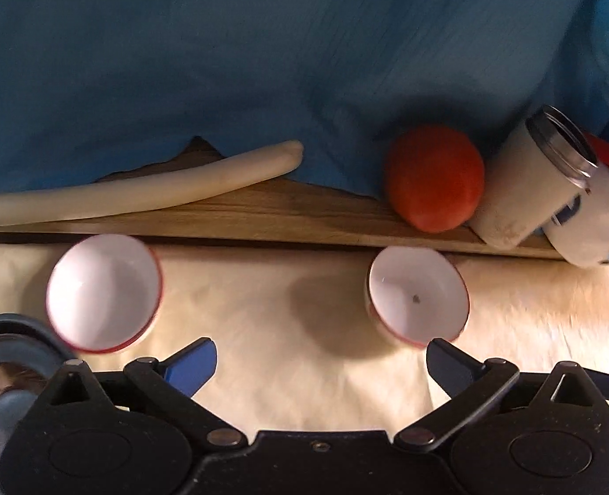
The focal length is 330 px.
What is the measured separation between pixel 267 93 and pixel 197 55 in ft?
0.185

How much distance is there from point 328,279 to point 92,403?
0.209 metres

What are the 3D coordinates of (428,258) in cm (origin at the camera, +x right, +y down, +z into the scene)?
(10.0, 0.8, 25.4)

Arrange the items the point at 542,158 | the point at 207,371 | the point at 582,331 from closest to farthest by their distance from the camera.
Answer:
the point at 207,371
the point at 542,158
the point at 582,331

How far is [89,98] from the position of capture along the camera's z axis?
16.7cm

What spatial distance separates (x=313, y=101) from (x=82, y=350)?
22.0 centimetres

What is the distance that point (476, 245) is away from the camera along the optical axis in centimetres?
23.3

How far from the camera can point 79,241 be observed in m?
0.201

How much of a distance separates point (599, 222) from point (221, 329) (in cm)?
31.7

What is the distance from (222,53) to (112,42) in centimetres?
7.0

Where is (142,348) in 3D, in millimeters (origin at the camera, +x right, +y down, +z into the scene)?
(-113, 68, 201)

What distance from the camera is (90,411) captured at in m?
0.059

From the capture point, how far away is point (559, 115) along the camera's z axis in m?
0.168

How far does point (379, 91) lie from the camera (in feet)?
0.613

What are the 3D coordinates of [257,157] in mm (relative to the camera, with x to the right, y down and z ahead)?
(-30, -56, 202)

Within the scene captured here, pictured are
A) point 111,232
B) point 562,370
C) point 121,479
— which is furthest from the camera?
point 111,232

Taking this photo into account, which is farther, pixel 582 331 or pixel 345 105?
pixel 582 331

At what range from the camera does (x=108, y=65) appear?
15.4 centimetres

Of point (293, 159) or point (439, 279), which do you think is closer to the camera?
point (293, 159)

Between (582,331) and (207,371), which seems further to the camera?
(582,331)

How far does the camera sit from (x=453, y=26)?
13.8 cm

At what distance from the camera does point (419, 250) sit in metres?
0.252

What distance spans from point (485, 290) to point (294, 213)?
203 millimetres
